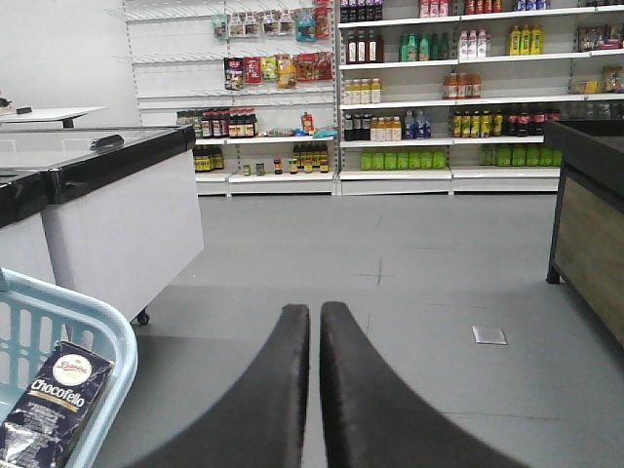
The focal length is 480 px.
true distance the spot at pixel (454, 249) to the spot at pixel (143, 398): 1.81 meters.
range to the spot at pixel (449, 405): 1.51 meters.
the spot at pixel (437, 74) camera distance: 3.87 meters.
farther target (the spot at pixel (499, 198), the spot at pixel (143, 77)): The spot at pixel (143, 77).
camera-to-spot at pixel (216, 286) distance: 2.40 meters.
the spot at pixel (454, 249) farther than the spot at pixel (143, 398) by: 1.11 meters.
